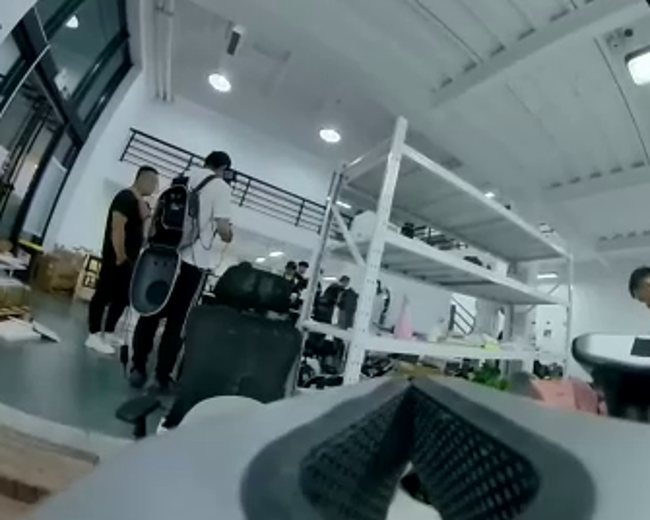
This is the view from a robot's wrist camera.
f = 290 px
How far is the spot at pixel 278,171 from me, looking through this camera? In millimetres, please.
The camera is 7354 mm from the spot at pixel 278,171.
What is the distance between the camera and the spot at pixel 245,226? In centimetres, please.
Estimated at 700.7 cm.
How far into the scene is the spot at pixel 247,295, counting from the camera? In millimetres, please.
The spot at pixel 247,295 sits about 1370 mm away.
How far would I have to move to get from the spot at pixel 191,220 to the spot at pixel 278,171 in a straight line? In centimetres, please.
Straight line: 568.4 cm.
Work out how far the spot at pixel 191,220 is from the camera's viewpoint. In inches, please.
It's 79.7 in away.
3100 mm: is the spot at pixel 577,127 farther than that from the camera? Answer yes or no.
No
